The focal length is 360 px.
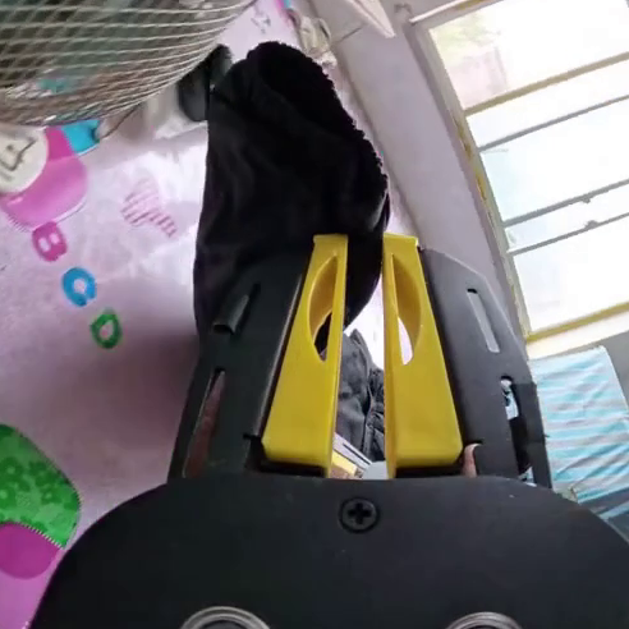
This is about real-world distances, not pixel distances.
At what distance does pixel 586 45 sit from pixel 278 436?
7.825 feet

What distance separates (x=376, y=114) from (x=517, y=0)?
1.059 metres

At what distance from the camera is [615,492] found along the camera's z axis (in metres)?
1.286

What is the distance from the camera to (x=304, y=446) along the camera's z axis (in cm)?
6.9

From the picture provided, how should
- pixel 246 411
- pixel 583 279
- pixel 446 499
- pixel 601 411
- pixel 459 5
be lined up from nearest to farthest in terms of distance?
pixel 446 499
pixel 246 411
pixel 459 5
pixel 601 411
pixel 583 279

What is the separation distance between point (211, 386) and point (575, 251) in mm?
2637

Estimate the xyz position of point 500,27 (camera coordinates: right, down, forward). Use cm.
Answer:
(99.9, -150.3, 133.4)

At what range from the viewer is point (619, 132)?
1.430m

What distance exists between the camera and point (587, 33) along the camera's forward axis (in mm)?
1176

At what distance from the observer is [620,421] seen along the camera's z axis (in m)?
1.529

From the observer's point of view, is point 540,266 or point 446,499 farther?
point 540,266

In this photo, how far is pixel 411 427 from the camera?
0.070m

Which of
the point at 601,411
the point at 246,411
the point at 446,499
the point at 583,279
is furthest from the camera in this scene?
the point at 583,279

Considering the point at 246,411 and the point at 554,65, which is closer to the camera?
the point at 246,411

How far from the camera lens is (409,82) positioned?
4.830ft

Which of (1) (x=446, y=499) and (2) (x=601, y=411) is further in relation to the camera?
(2) (x=601, y=411)

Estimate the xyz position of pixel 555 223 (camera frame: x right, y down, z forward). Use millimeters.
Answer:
(1552, -531, 1923)

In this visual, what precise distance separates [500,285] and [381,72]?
1451 millimetres

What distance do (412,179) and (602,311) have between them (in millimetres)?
1831

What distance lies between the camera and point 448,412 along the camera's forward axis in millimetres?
71

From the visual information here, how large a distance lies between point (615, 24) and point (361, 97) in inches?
62.76

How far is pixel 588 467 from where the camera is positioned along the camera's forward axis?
146.2 centimetres

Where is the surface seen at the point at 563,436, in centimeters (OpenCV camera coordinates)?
(135.5, 75.3, 167.9)
